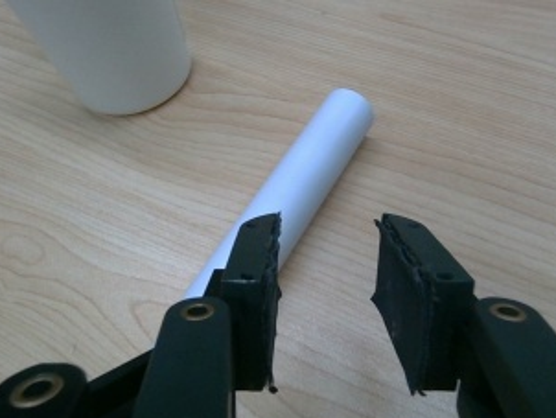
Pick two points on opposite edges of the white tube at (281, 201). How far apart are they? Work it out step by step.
Real size ≈ 2.3 cm
Edge pixels: (262, 188), (308, 221)
Size in the image = √((308 - 262)² + (221 - 188)²) = 57 px
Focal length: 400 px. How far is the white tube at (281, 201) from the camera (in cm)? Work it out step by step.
Depth = focal length × real size / size in the image = 400 × 2.3 / 57 = 16.1 cm
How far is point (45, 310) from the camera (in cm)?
16.5
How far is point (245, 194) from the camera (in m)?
0.19
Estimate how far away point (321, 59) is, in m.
0.23
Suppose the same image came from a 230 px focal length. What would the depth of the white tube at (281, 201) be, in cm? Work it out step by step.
Depth = focal length × real size / size in the image = 230 × 2.3 / 57 = 9.3 cm
